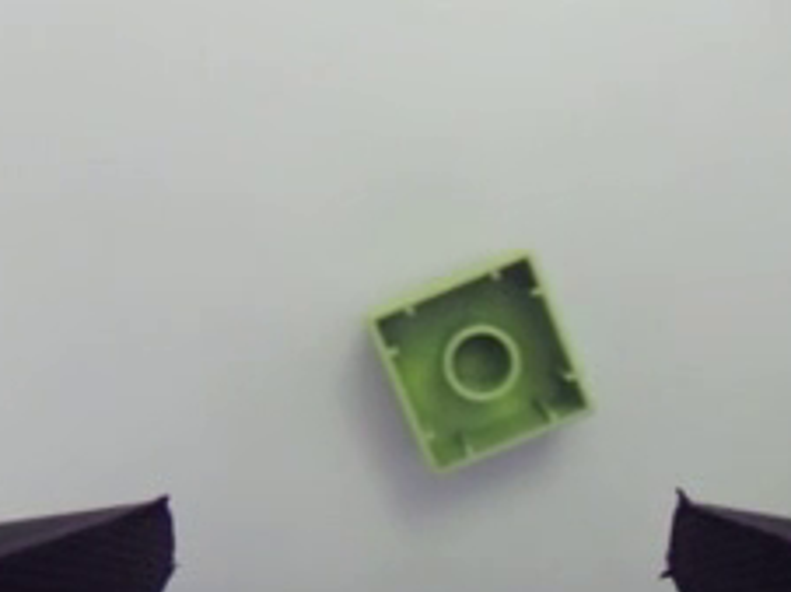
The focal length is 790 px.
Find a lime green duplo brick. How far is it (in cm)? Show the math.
Pixel: (477, 359)
Endpoints: (445, 282), (513, 443)
Size in the image = sqrt((513 - 445)^2 + (443 - 282)^2) = 175 px
Actual size: about 3.2 cm
Depth = focal length * actual size / size in the image = 790 * 3.2 / 175 = 14.4 cm
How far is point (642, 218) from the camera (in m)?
0.156
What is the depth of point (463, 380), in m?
0.144
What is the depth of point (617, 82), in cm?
15.4
